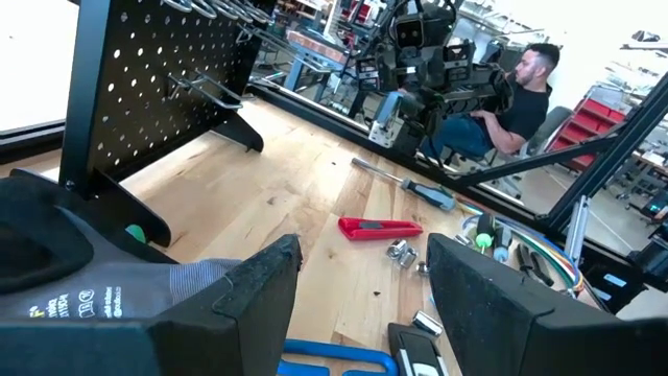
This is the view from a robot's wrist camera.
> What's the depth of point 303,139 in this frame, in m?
0.635
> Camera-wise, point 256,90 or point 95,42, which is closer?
point 95,42
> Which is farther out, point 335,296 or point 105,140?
point 335,296
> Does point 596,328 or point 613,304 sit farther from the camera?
point 613,304
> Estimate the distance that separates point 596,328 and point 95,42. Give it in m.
0.264
